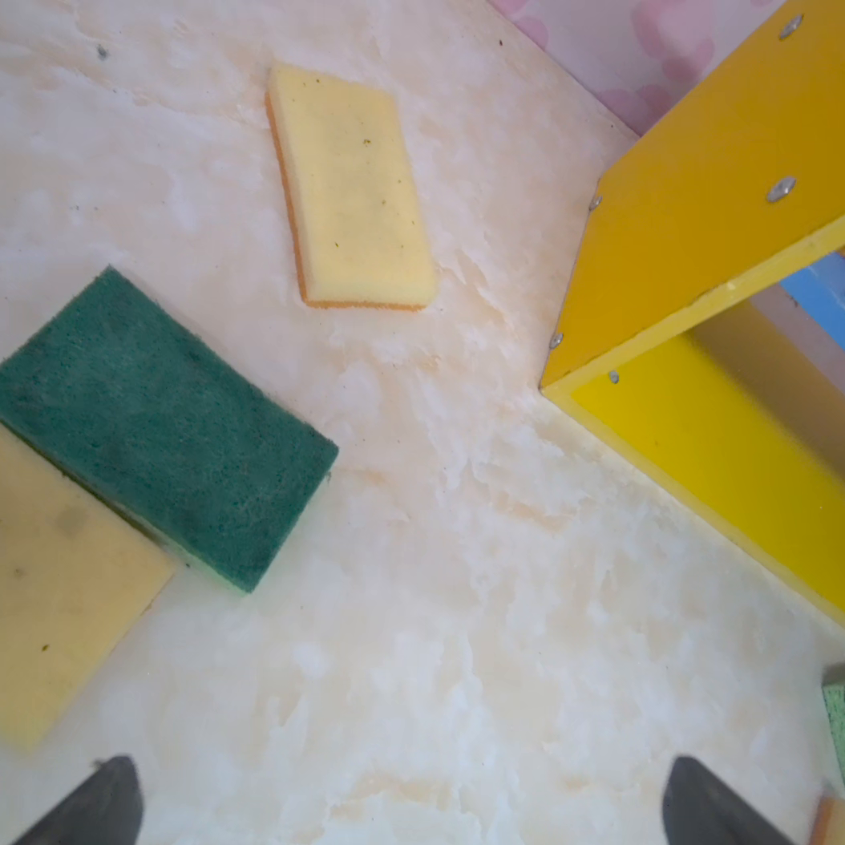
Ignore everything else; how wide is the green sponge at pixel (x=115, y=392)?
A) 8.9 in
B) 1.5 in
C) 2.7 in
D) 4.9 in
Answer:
C
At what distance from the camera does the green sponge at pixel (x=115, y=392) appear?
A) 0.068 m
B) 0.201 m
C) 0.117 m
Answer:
B
